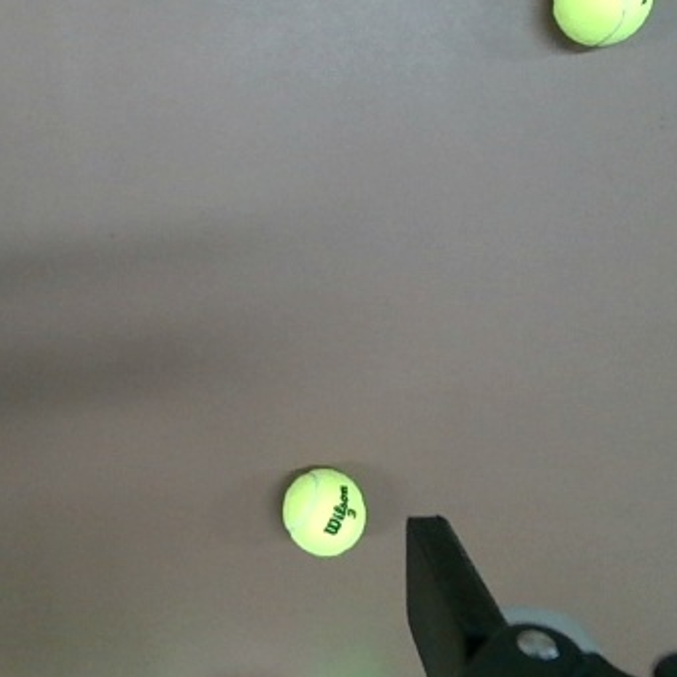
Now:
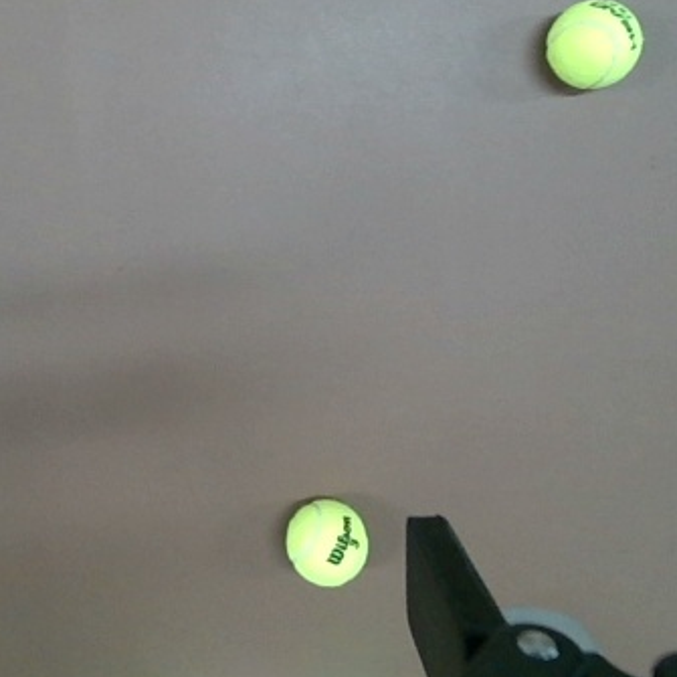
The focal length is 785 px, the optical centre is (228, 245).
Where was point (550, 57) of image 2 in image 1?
[557, 13]
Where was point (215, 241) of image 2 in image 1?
[208, 207]
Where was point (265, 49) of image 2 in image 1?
[259, 6]
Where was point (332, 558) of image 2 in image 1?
[329, 528]
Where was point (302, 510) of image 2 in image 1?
[299, 479]
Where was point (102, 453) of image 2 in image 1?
[95, 423]
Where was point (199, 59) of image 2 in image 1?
[190, 17]
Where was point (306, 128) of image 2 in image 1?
[302, 89]
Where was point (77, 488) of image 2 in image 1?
[71, 458]
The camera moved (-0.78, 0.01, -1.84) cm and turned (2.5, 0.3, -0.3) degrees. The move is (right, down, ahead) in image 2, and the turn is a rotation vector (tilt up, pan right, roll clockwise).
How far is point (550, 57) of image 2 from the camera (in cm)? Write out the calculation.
Same point in image 1: (557, 13)
Lens distortion: small
Without the rotation = (557, 13) rotated by (-2.5, -0.3, 0.3) degrees = (549, 52)
Parallax in y = 52 - 57 = -5 px, too small to triangulate
Depth ~ 60.8 cm
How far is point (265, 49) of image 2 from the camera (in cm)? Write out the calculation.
Same point in image 1: (259, 6)
Lens distortion: small
Without the rotation = (259, 6) rotated by (-2.5, -0.3, 0.3) degrees = (256, 43)
Parallax in x = 256 - 265 = -9 px, too small to triangulate
Depth ~ 63.8 cm
